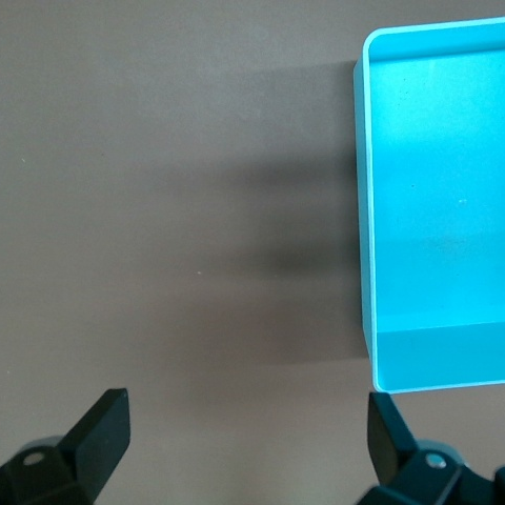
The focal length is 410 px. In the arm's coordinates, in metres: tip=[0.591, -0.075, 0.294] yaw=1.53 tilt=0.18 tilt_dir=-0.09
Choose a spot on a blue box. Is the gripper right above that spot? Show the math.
Blue box: pixel (485, 115)
Going straight down, the gripper lands at: (268, 231)
Offset right in the image ~ 0.221 m
Offset up in the image ~ 0.118 m
Image right, in the arm's axes = (cos(yaw), sin(yaw)) = (cos(1.53), sin(1.53)) = (0.041, 0.999)
Image up, in the arm's axes = (-sin(yaw), cos(yaw)) = (-0.999, 0.041)
Move = offset right * image right + offset up * image up = 0.221 * (0.041, 0.999) + 0.118 * (-0.999, 0.041) = (-0.109, 0.226) m
Goal = tip + move = (0.591, -0.075) + (-0.109, 0.226) = (0.482, 0.151) m
Distance to move = sqrt((-0.109)**2 + 0.226**2) = 0.251 m
Lined up (within 0.02 m)? 0.251 >= 0.02, so no
